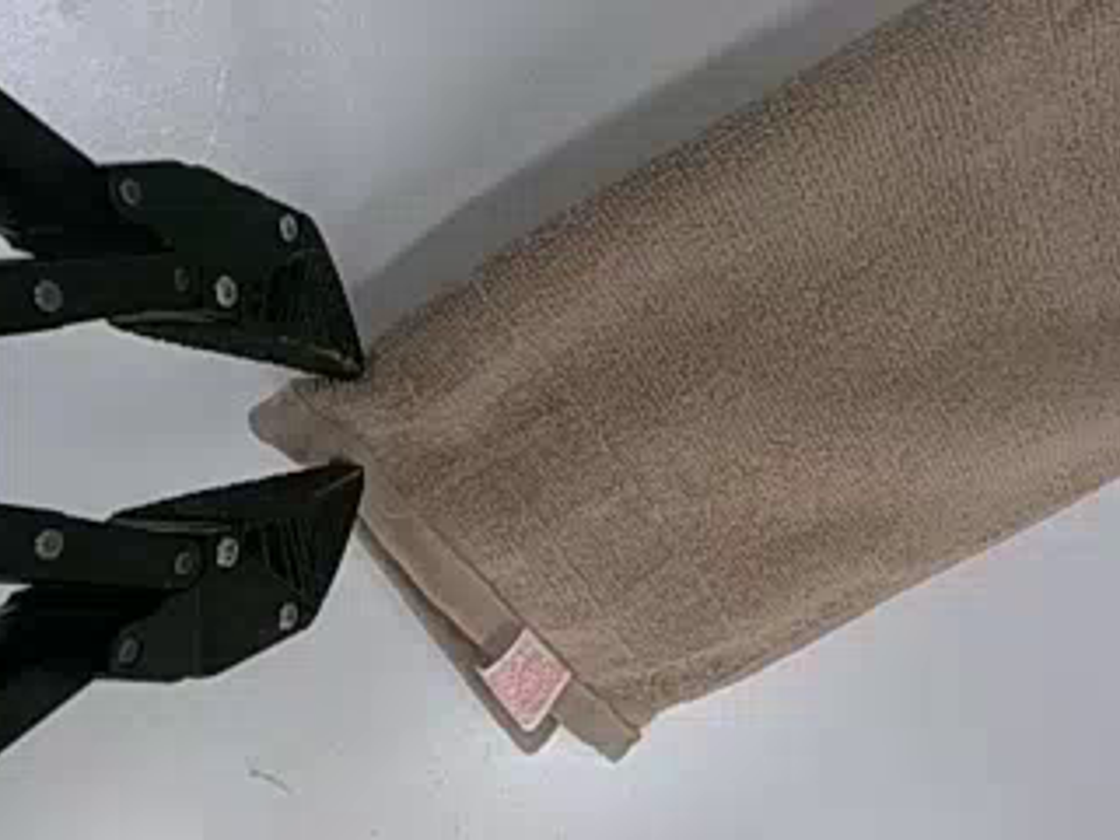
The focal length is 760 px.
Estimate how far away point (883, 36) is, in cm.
18.7
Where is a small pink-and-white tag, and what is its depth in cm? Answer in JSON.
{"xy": [523, 680], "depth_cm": 25.1}
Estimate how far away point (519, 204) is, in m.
0.197
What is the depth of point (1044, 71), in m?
0.191
